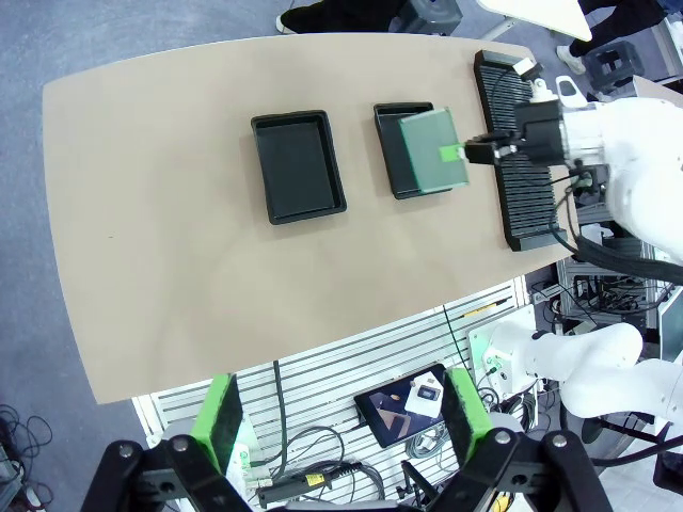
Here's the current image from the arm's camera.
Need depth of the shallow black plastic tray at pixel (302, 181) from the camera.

26.4 inches or so.

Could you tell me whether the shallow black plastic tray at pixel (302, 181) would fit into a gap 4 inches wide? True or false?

False.

